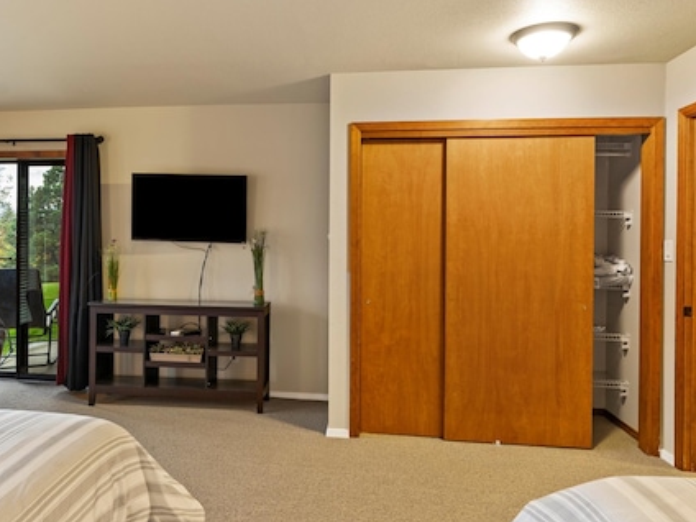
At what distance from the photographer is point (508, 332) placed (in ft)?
11.5

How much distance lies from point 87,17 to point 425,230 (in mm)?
2287

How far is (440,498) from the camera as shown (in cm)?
281

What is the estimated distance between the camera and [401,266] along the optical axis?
3.59 m

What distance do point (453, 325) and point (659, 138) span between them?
65.5 inches

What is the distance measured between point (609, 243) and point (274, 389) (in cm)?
282

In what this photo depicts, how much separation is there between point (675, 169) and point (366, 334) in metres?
2.06

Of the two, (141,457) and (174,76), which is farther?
(174,76)

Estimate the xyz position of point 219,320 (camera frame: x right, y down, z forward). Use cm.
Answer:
(-106, 49, 437)

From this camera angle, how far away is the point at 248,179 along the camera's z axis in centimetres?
441

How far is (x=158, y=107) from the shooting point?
4429 mm

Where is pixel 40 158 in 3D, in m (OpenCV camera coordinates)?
(-2.73, -0.91, 4.55)

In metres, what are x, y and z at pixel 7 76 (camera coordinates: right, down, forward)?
(-2.30, -1.24, 3.42)

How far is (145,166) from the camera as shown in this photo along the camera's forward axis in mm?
4465

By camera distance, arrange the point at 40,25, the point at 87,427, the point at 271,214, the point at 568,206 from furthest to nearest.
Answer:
the point at 271,214
the point at 568,206
the point at 40,25
the point at 87,427

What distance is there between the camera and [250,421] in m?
3.85

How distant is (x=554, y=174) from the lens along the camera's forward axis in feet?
11.3

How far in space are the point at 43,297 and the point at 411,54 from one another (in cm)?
378

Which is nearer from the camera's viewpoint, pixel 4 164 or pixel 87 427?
pixel 87 427

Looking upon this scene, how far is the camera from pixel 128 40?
9.28 ft

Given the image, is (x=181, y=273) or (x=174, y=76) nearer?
(x=174, y=76)

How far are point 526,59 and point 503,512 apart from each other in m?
2.50

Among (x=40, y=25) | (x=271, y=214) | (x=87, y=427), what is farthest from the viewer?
(x=271, y=214)
